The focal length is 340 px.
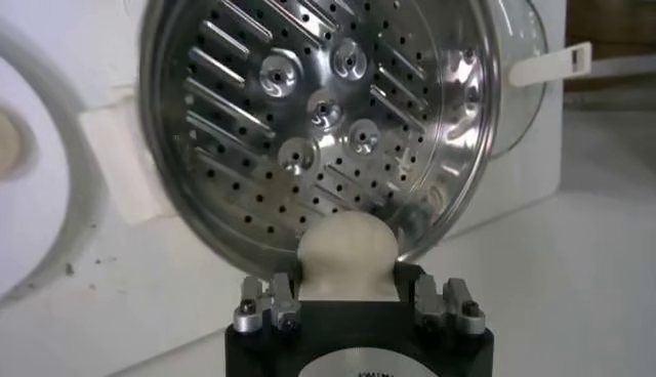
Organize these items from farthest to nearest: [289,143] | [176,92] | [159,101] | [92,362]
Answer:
[92,362] > [289,143] > [176,92] > [159,101]

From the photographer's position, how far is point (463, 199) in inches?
12.69

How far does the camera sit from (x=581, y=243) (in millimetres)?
505

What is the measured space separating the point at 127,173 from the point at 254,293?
13.5 cm

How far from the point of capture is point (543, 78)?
0.525m

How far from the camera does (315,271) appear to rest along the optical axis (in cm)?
23.1

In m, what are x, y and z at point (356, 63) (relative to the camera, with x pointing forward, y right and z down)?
(0.325, 0.024, -0.123)

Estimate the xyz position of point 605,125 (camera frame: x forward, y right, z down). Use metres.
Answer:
(1.006, 0.828, -0.195)

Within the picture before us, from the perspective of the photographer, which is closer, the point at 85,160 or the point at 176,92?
the point at 176,92

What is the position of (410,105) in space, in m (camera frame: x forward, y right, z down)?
(0.363, 0.085, -0.092)

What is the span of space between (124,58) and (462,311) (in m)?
0.417

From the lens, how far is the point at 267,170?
1.032 ft

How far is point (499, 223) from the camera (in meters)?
0.662

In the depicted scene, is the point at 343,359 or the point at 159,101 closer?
the point at 343,359

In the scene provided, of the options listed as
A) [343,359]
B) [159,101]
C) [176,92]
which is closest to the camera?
[343,359]

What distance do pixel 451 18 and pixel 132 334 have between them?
52.9cm

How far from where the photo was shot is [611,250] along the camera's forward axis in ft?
1.558

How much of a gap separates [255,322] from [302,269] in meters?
0.092

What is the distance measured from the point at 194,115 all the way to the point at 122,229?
0.220 m

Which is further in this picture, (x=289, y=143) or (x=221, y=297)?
(x=221, y=297)

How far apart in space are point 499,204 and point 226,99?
1.869 ft

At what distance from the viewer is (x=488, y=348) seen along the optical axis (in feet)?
0.460

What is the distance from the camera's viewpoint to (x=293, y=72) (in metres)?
0.303
